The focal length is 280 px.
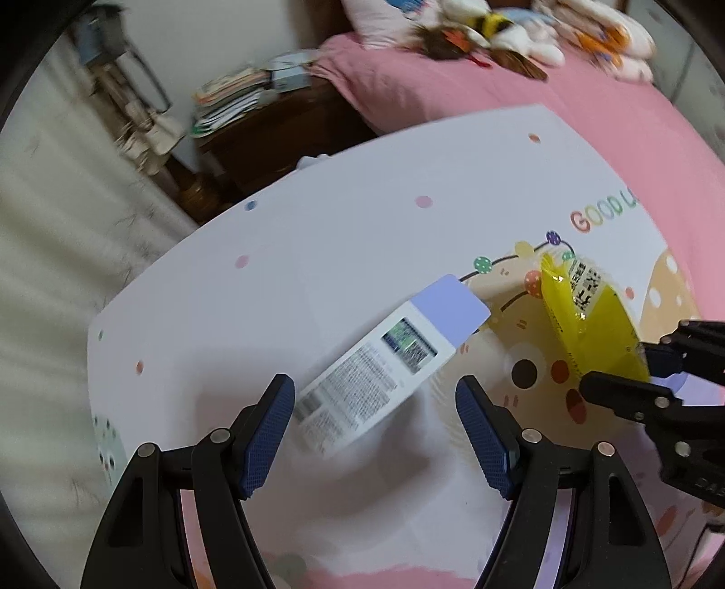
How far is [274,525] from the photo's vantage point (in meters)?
0.144

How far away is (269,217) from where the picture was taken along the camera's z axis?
0.736 feet

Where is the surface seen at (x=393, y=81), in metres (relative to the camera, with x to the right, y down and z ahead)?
(0.054, -0.546, 0.503)

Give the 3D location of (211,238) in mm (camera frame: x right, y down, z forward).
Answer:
(-153, -69, 231)

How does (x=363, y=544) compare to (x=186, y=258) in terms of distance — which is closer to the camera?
(x=363, y=544)

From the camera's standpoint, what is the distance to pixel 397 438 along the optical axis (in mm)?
154

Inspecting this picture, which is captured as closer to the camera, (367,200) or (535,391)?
(535,391)

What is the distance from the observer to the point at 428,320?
0.169 metres

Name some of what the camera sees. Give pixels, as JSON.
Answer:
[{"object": "white box", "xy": [376, 372]}]

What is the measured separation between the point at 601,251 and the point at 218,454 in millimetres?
267

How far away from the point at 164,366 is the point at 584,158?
1.502 ft

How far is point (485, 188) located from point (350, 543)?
279 mm

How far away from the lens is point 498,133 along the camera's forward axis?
0.219 meters

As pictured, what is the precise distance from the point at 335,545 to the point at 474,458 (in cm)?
10.9

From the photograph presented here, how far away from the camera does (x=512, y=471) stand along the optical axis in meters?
0.066

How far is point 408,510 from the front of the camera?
138mm

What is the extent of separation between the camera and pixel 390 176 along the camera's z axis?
21.7cm

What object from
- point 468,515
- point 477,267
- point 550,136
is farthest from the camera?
point 550,136
